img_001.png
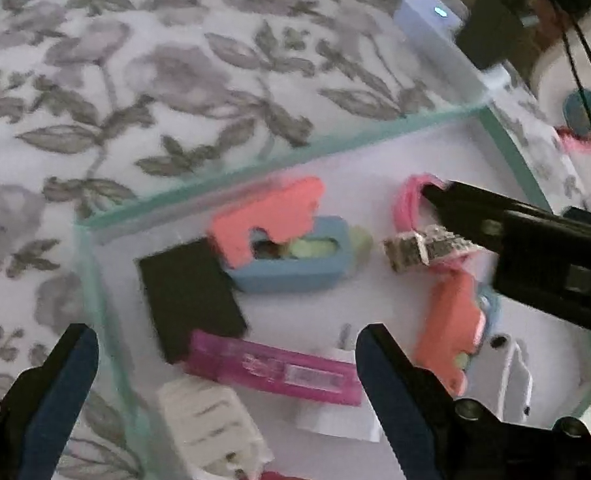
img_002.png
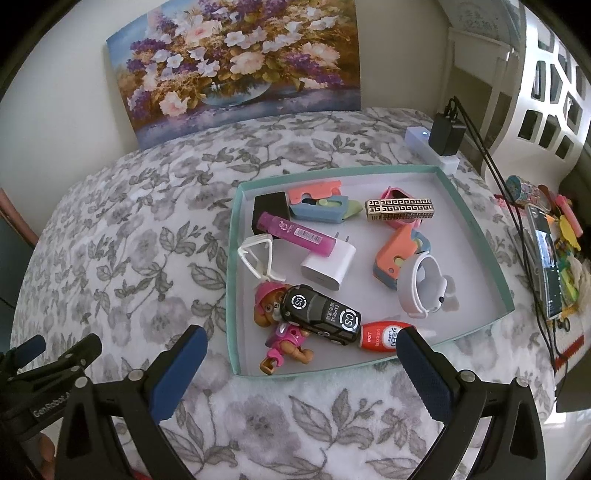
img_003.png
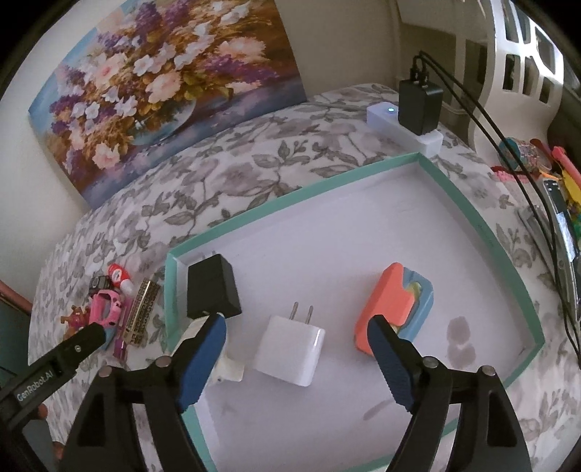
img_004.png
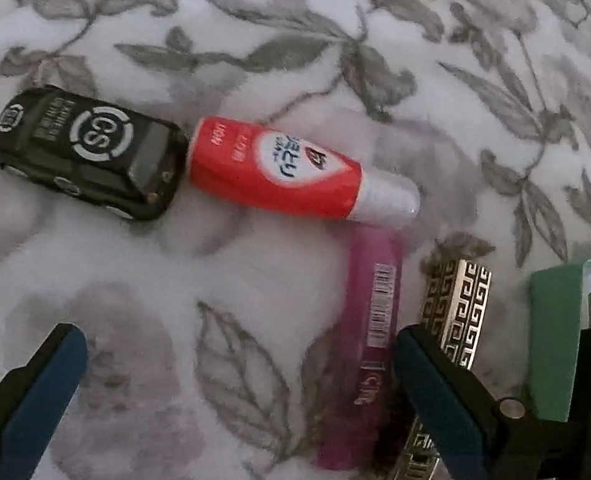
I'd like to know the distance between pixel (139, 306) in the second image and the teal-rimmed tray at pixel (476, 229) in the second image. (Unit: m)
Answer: 0.436
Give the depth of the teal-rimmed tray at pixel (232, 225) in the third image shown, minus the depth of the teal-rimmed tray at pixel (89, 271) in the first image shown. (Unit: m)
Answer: 0.035
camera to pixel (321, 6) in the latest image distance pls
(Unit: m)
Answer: 0.148
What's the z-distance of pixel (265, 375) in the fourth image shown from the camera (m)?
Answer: 0.116
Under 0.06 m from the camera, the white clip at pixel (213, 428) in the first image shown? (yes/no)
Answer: No
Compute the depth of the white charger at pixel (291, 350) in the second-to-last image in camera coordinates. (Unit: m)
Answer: 0.137
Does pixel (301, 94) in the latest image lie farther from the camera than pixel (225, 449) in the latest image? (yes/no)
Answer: Yes
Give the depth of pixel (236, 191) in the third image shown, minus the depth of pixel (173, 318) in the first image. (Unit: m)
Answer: 0.093
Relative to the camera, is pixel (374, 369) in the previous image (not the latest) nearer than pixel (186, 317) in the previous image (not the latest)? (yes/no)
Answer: Yes
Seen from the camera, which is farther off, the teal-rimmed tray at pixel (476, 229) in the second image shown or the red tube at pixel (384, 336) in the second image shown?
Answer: teal-rimmed tray
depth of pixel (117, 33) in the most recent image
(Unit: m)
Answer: 0.127
